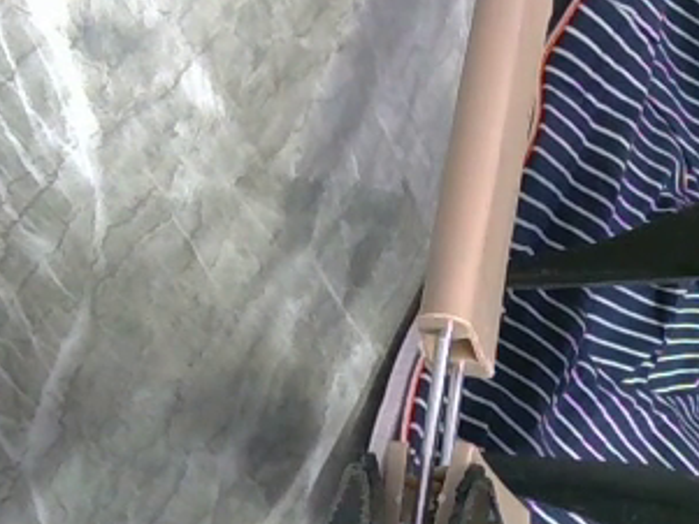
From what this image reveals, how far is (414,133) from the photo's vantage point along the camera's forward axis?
0.235m

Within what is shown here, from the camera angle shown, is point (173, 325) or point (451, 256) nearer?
point (451, 256)

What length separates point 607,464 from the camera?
223mm

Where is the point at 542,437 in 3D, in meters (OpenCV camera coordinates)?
(0.058, 0.052, 0.265)

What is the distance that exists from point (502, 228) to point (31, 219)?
0.082 meters

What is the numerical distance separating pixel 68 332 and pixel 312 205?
64mm

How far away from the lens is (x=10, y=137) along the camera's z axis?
0.520 ft

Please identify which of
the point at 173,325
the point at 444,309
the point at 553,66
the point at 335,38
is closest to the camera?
the point at 444,309

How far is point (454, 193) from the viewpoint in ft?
0.542

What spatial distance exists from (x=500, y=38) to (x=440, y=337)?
6.1cm

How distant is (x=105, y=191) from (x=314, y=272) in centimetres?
5.5

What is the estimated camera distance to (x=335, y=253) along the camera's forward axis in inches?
8.47

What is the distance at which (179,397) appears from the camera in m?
0.184

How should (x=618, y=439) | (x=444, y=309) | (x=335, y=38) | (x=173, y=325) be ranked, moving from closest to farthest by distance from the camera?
(x=444, y=309) → (x=173, y=325) → (x=335, y=38) → (x=618, y=439)

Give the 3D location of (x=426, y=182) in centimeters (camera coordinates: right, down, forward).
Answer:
(2.0, -2.0, 23.9)

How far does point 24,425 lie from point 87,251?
0.105 ft

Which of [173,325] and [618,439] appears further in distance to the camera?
[618,439]

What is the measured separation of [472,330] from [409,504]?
0.039 m

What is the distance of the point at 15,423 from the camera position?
0.160m

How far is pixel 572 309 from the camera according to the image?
0.270m

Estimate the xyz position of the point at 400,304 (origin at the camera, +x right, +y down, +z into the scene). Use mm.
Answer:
(13, 11, 233)

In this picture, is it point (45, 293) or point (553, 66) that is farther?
point (553, 66)

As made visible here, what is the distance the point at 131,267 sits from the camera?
17.6cm
